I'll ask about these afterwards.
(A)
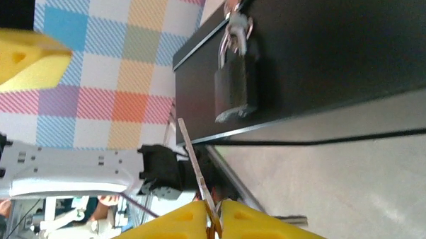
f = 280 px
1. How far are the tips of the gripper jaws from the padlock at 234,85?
2.8 inches
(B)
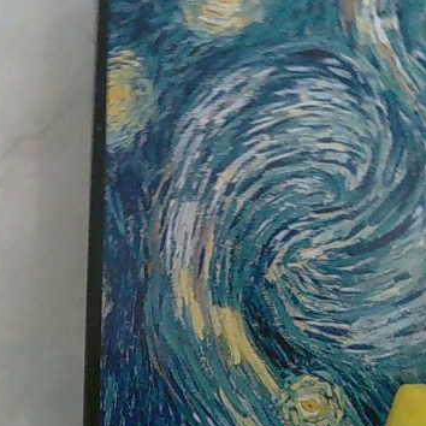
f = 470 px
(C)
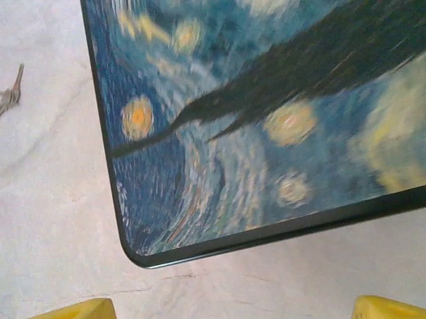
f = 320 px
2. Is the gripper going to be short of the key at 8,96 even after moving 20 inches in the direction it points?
No
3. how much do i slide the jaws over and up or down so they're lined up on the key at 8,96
8.9 inches to the left and 0.8 inches up
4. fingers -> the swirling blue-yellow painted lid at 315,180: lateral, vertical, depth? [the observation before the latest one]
1.4 inches to the right, 1.5 inches up and 1.1 inches forward
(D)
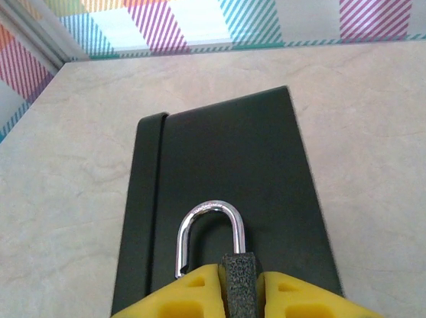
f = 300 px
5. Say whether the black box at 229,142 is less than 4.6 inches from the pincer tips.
Yes
